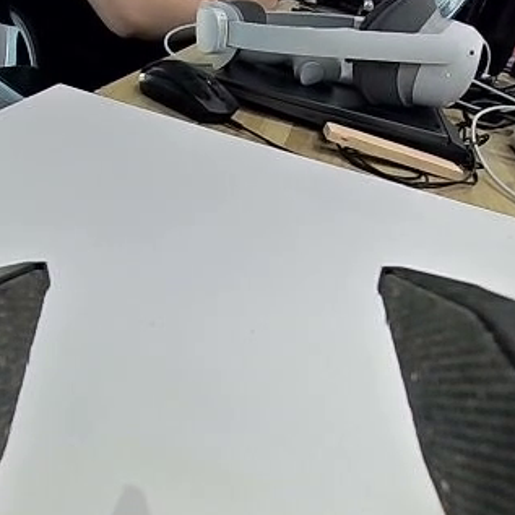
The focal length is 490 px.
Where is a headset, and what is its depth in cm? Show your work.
Pixel: (403, 56)
Opposite edges: (199, 47), (486, 47)
Span in pixels = 486 − 199 = 287 px
Physical span ≈ 28.9 cm
Distance = focal length × physical span / span in pixels = 490 × 28.9 / 287 = 49.3 cm
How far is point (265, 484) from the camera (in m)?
0.167
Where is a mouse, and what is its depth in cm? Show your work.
Pixel: (179, 85)
Opposite edges: (145, 68), (234, 113)
Span in pixels = √((234 − 145)² + (113 − 68)²) = 100 px
Physical span ≈ 10.3 cm
Distance = focal length × physical span / span in pixels = 490 × 10.3 / 100 = 50.5 cm
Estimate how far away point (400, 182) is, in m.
0.438
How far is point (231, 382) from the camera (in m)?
0.201
